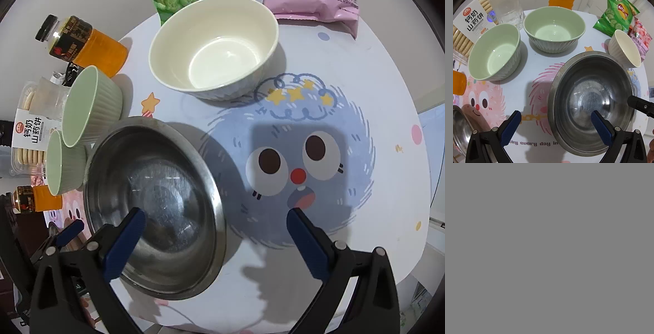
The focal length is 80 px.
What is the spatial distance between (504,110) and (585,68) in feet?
0.584

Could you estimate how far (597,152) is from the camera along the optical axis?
91mm

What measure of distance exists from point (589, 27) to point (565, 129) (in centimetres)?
27.6

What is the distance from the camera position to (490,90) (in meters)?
0.148

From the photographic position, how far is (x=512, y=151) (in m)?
0.124

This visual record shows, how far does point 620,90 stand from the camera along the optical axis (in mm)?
143

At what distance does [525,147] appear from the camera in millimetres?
130

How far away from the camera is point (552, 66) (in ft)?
0.553

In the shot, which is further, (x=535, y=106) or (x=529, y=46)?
(x=529, y=46)

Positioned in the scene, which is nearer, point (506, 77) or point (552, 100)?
point (552, 100)

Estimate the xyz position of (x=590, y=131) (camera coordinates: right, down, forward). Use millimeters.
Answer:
(79, 107, 144)

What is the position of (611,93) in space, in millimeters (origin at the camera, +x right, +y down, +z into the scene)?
(135, 27, 162)

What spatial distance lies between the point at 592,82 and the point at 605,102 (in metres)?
0.058

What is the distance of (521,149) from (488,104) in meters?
0.122

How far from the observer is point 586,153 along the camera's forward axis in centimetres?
9.0

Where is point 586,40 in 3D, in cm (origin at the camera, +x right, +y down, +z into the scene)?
(8.7, -10.9, 19.1)

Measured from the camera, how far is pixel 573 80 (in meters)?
0.146

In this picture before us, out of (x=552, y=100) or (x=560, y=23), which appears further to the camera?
(x=560, y=23)

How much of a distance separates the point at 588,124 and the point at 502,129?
16.0 cm

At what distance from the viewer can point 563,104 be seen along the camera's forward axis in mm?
133

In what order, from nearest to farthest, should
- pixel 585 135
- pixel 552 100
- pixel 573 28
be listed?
pixel 552 100 < pixel 585 135 < pixel 573 28

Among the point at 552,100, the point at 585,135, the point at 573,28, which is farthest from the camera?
the point at 573,28

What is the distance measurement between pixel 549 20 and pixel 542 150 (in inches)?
11.77
